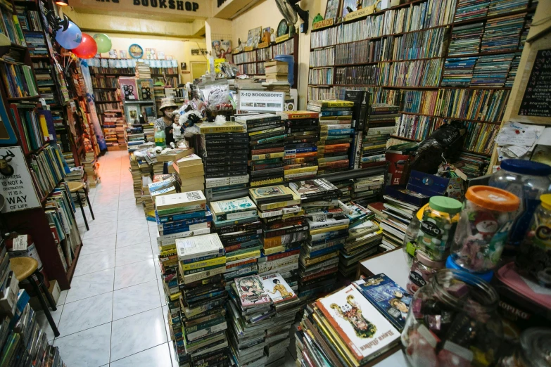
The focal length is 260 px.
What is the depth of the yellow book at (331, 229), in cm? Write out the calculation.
Opposite edges: (309, 232), (348, 226)
Real size ≈ 28.5 cm
Apparent size = √((348 − 309)² + (232 − 226)²) = 39 px
Depth = focal length × real size ÷ apparent size = 260 × 28.5 ÷ 39 = 190.0 cm
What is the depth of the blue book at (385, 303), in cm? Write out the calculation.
Opposite edges: (354, 281), (402, 329)
Real size ≈ 29.5 cm
Apparent size = √((402 − 354)² + (329 − 281)²) = 68 px
Depth = focal length × real size ÷ apparent size = 260 × 29.5 ÷ 68 = 112.8 cm
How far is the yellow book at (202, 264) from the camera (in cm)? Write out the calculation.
Opposite edges: (180, 266), (225, 260)
Real size ≈ 25.5 cm
Apparent size = √((225 − 180)² + (266 − 260)²) = 45 px
Depth = focal length × real size ÷ apparent size = 260 × 25.5 ÷ 45 = 147.3 cm
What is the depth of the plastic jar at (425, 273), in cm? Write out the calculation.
Opposite edges: (427, 257), (411, 295)
Real size ≈ 16.7 cm
Apparent size = √((427 − 411)² + (295 − 257)²) = 41 px
Depth = focal length × real size ÷ apparent size = 260 × 16.7 ÷ 41 = 105.9 cm
